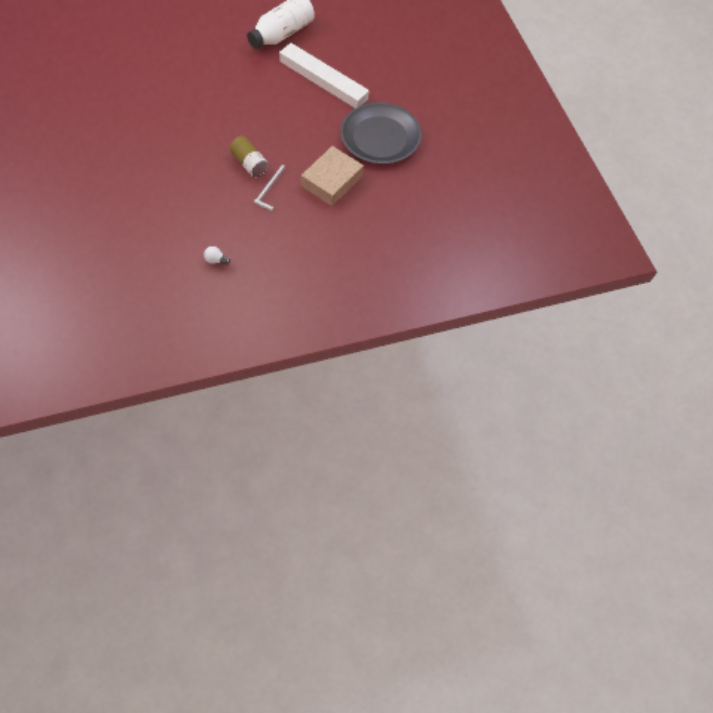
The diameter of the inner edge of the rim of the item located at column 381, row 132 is 0.122 meters.
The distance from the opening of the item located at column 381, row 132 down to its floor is 0.010 meters.
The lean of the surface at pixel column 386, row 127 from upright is 90 deg.
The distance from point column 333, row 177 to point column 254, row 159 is 0.125 meters.
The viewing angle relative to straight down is 27 deg.
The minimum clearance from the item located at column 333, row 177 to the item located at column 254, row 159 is 0.060 meters.
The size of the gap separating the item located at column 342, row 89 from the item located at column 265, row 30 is 0.019 meters.
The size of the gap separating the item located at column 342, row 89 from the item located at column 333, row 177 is 0.113 meters.
